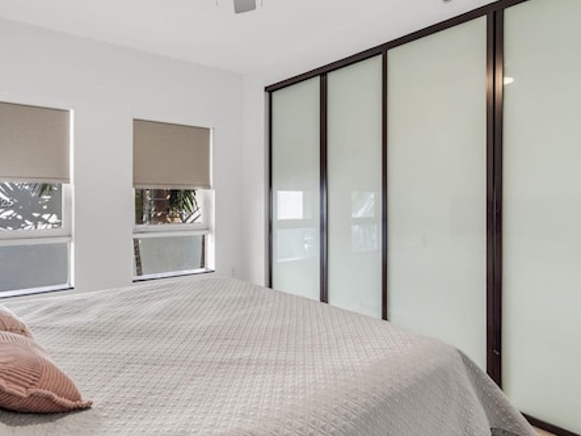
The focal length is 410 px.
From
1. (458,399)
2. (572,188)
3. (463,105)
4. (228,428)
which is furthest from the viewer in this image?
(463,105)

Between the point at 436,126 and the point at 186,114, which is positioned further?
the point at 186,114

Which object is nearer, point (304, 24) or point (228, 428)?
point (228, 428)

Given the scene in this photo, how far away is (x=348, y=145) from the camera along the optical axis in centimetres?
345

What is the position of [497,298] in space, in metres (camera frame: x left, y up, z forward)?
(-1.25, -0.48, 2.56)

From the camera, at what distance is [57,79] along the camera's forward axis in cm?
311

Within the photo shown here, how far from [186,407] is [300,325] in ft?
2.61

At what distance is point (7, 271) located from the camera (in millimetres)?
3085

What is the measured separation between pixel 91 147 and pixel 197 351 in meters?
2.48

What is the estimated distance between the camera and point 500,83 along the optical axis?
2.51m

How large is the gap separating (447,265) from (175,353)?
1.99 metres

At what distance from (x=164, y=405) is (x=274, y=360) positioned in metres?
0.43

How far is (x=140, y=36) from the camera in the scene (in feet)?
10.7

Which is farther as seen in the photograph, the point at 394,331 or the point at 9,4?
the point at 9,4

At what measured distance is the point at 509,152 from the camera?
2.49 m

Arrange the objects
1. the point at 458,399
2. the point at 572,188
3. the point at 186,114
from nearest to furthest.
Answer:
the point at 458,399 < the point at 572,188 < the point at 186,114

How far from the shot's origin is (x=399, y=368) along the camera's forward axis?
1.41m

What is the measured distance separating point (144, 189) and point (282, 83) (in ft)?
5.54

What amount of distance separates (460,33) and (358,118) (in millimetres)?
952

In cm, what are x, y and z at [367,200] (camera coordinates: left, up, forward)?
(-61, 15, 331)

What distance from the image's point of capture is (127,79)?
11.5 feet

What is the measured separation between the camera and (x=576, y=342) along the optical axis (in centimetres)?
228

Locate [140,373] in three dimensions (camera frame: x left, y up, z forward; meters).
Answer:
(0.49, -0.51, 1.32)
